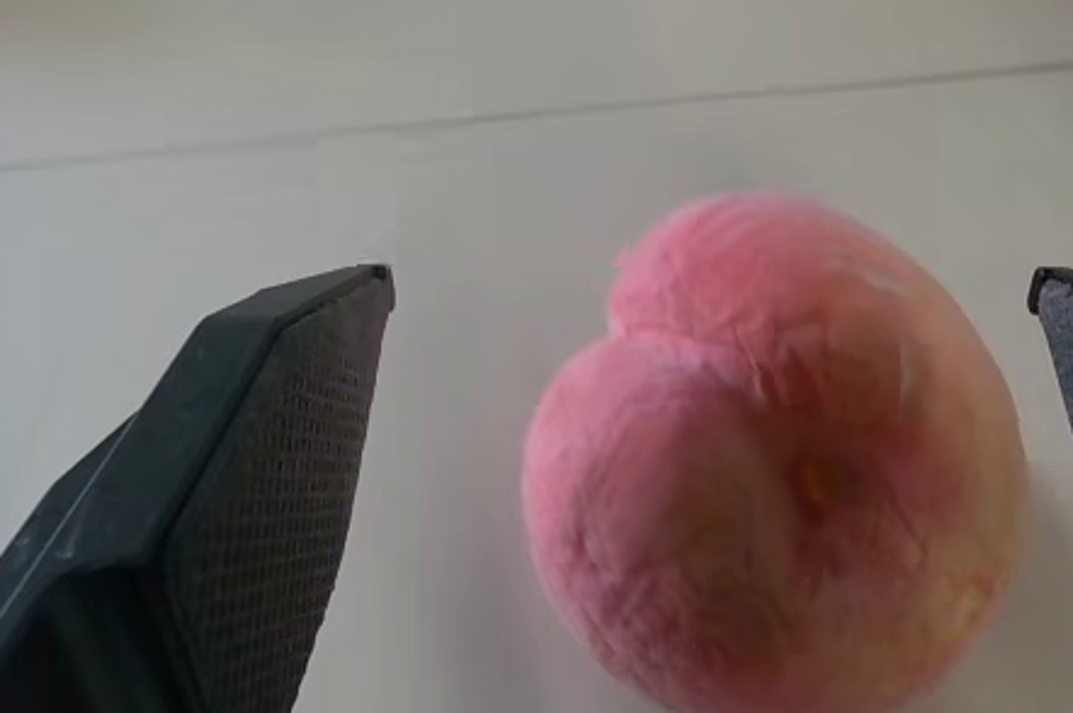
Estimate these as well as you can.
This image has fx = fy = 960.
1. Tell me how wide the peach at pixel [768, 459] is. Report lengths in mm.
60 mm or so.
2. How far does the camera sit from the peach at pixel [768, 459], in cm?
About 11.1 cm from the camera.
